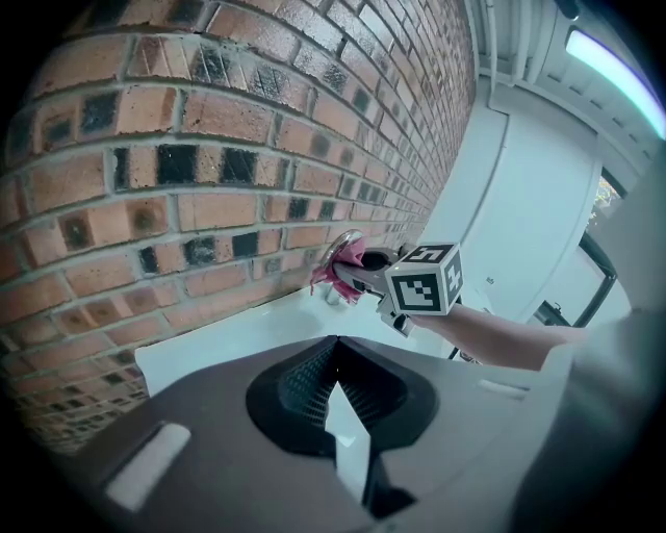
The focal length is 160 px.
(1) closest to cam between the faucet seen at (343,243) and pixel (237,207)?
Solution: pixel (237,207)
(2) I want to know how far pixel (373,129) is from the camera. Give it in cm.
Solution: 27.9 cm
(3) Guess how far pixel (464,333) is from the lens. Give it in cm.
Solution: 16.3 cm
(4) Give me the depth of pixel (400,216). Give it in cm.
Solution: 69.4 cm
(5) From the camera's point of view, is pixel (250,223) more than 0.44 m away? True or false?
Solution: false
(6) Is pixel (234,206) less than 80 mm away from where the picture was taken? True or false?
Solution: false
